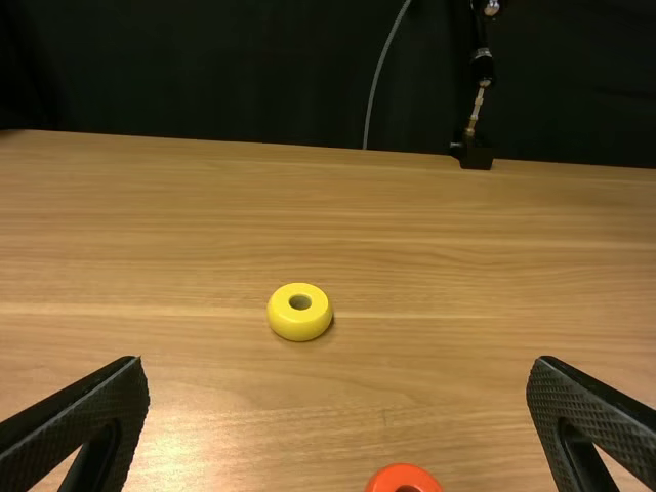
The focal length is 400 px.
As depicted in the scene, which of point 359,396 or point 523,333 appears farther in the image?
point 523,333

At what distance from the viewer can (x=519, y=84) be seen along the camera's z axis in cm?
67.4

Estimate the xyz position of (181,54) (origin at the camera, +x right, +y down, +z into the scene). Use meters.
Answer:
(-0.222, -0.282, 0.592)

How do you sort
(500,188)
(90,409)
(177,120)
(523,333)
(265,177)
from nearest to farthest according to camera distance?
(90,409)
(523,333)
(265,177)
(500,188)
(177,120)

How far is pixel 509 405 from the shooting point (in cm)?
26.1

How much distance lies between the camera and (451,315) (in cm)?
32.8

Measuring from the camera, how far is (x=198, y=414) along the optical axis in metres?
0.237

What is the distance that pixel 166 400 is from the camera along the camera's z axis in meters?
0.242

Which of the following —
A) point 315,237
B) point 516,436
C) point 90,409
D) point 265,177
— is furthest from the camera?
point 265,177

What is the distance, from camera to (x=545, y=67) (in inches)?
25.99

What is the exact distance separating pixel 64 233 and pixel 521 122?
70.7 centimetres

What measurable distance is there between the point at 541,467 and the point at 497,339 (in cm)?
9.8

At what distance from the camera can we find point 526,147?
2.399ft

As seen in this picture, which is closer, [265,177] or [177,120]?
[265,177]

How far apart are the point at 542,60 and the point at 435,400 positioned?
632 millimetres

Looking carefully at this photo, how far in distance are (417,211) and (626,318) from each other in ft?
0.735

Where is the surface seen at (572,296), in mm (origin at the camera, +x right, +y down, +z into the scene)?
(219, 48, 362)

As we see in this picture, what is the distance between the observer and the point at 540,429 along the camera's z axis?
0.077m

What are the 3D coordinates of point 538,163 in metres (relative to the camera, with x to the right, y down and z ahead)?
(0.330, -0.128, 0.634)

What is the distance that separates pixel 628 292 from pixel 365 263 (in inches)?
9.85

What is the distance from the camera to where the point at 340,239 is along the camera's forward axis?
15.92 inches

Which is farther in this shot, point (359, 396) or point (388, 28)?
point (388, 28)

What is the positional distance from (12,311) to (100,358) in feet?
0.289
